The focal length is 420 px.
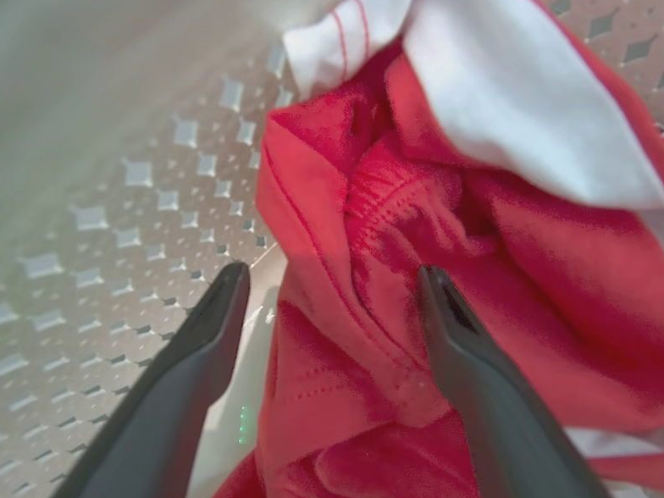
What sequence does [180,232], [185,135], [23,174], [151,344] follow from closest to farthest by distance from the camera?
[23,174] < [185,135] < [180,232] < [151,344]

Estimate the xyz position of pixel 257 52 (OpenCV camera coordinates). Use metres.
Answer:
(-0.014, -0.036, 0.076)

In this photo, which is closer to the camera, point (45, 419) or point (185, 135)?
point (185, 135)

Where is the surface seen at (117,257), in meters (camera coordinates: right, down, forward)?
(-0.045, 0.002, 0.085)

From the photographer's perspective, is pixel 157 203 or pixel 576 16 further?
pixel 576 16

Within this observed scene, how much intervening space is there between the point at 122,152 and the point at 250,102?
0.029 m

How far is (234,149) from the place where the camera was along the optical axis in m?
0.093

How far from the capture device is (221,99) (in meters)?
0.078

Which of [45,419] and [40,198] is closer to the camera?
[40,198]

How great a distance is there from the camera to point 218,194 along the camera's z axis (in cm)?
10.1

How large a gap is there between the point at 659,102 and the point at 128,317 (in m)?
0.157

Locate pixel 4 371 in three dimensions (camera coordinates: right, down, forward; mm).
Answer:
(-65, 24, 79)

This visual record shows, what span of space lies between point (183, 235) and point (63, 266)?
0.030m

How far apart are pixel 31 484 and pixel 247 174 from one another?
0.357ft

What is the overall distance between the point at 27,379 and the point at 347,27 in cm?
10.1

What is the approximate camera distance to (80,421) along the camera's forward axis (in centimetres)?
11.7

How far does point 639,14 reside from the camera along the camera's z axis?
0.102 m

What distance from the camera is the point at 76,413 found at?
11.2 cm

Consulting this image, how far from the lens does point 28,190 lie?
0.193 feet

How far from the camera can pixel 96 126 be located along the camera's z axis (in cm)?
6.1

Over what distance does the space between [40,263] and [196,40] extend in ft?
0.151

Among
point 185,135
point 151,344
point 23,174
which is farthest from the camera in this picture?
point 151,344

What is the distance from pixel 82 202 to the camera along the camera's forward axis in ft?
0.224
